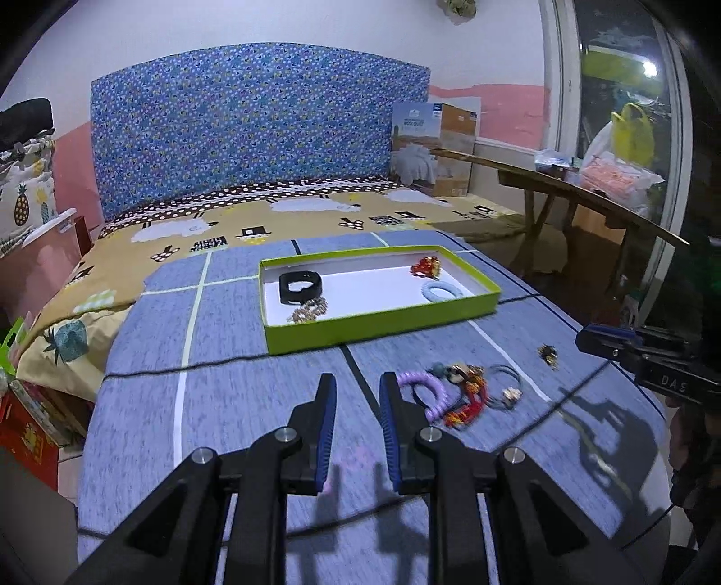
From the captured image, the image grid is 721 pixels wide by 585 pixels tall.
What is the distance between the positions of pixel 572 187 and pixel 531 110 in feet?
3.572

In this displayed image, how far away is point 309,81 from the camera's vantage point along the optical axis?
107.0 cm

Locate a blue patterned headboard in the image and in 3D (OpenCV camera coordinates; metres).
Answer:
(253,126), at (-0.519, -0.920, 1.099)

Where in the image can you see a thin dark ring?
[507,383]

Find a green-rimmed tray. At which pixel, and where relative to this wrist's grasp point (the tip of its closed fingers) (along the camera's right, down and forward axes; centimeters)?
(383, 322), offset (2.7, -2.2, 14.0)

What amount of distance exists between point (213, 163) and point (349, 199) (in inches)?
28.84

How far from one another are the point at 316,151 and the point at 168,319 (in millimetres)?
1358

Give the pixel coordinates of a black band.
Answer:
[300,286]

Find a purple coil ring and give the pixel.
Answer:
(431, 384)

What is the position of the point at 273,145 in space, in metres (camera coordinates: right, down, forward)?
(-0.427, -0.847, 1.204)

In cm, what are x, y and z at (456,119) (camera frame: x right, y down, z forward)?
(51.2, -97.1, 110.6)

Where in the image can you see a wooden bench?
(563, 189)

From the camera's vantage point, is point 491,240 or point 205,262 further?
point 491,240

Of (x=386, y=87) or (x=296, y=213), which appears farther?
(x=386, y=87)

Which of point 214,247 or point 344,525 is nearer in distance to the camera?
point 344,525

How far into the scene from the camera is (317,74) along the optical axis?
1062 millimetres

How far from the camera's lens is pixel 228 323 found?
28.5 cm

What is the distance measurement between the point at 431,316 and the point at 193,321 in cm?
26.8

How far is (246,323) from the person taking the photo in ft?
0.943

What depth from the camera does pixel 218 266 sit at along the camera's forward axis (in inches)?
15.81

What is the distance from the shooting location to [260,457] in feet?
0.213

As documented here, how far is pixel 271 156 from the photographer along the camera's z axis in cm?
123.3

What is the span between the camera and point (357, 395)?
0.216 m
